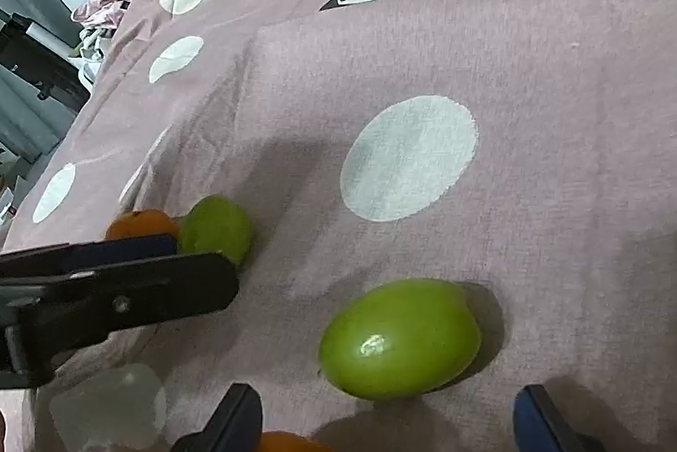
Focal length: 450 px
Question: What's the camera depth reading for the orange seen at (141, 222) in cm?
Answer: 19.9

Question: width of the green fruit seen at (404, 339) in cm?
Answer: 3.4

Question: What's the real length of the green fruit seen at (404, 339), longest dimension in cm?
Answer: 5.0

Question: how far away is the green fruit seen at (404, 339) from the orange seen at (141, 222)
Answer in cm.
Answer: 15.3

